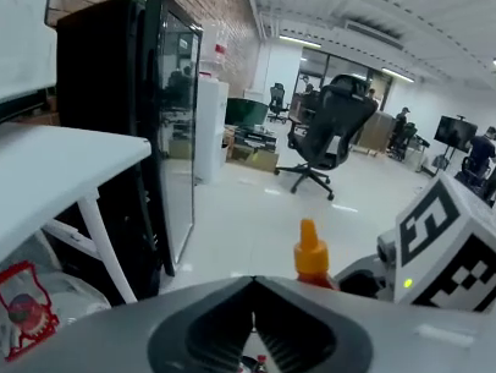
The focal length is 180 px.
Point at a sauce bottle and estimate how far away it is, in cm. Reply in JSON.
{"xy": [312, 254], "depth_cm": 14.2}
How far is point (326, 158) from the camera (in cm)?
147.5
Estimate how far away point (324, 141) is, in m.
1.40
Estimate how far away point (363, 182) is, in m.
2.31
